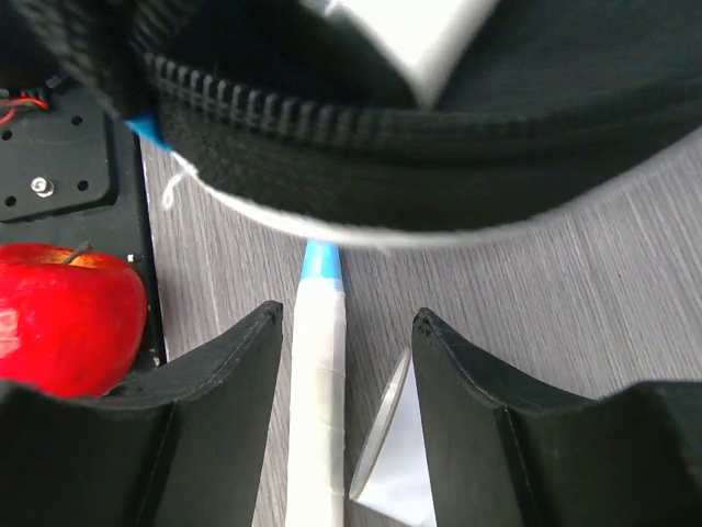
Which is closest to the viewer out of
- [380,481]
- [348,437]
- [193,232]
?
[380,481]

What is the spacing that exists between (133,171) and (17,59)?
0.247ft

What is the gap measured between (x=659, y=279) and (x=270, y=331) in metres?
0.21

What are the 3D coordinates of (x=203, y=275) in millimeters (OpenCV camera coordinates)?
(-80, 6, 231)

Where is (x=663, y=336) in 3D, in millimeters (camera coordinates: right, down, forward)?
(158, 37, 216)

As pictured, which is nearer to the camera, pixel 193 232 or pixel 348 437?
pixel 348 437

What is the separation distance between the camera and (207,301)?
22.8 cm

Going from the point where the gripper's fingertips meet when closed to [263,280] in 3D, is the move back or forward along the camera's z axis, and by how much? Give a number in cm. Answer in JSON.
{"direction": "forward", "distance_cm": 8.0}

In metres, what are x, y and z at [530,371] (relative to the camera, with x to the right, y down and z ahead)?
(0.089, 0.055, 0.215)

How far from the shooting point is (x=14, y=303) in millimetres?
155

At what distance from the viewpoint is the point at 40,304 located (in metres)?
0.16

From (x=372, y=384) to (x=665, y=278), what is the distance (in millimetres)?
163

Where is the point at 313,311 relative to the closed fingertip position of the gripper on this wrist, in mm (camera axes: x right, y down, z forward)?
(-16, 5, 54)

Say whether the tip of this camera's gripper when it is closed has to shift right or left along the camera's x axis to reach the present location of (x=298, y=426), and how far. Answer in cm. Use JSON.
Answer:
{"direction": "left", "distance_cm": 2.2}

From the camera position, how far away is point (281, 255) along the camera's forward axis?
0.760 ft

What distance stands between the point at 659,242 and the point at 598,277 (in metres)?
0.04

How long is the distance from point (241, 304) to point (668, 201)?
23.6 cm

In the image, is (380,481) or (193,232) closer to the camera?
(380,481)

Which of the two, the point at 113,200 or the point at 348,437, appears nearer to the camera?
the point at 348,437

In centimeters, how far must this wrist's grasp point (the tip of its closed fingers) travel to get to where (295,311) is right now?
6.5

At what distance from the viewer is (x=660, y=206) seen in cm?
23.0

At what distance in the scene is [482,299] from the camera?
22.3 cm

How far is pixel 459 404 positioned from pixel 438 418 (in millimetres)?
21

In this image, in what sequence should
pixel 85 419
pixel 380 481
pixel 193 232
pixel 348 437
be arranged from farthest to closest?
pixel 193 232, pixel 348 437, pixel 380 481, pixel 85 419

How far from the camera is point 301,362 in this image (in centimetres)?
20.0

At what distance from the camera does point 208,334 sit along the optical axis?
224mm

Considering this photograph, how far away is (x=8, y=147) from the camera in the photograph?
0.24 meters
